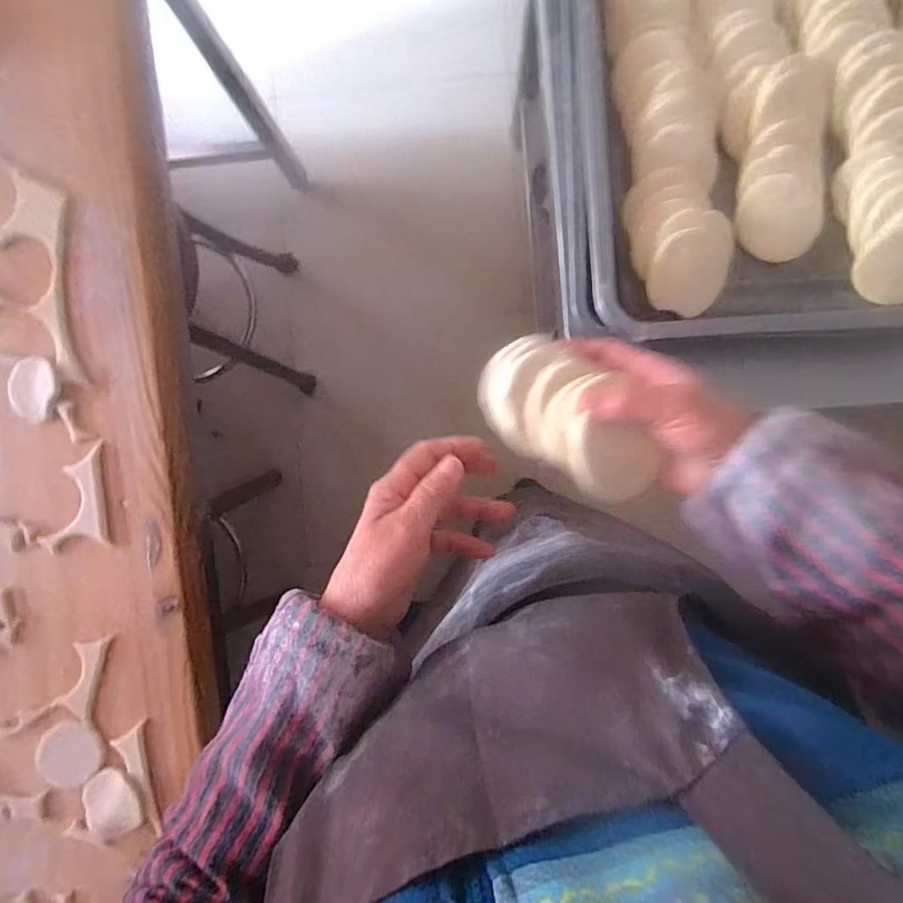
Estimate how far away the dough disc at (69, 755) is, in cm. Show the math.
Endpoints: (69, 719), (69, 789)
True span ≈ 7.2 cm
Span in pixels = 789 − 719 = 70 px
Focal length ≈ 530 px
Distance = focal length × true span ÷ span in pixels = 530 × 7.2 ÷ 70 = 54.5 cm
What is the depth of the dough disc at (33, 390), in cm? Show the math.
Endpoints: (33, 357), (33, 423)
True span ≈ 6.9 cm
Span in pixels = 423 − 357 = 66 px
Distance = focal length × true span ÷ span in pixels = 530 × 6.9 ÷ 66 = 55.4 cm
